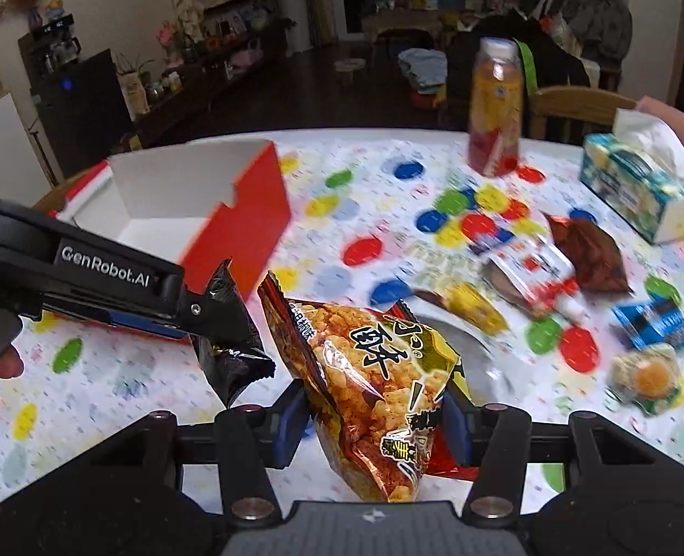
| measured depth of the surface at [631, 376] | 10.0 inches |
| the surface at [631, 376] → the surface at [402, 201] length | 13.1 inches |
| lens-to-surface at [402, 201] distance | 19.6 inches |
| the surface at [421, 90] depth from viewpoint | 94.5 inches |
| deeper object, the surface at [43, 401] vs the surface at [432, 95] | The surface at [432, 95] |
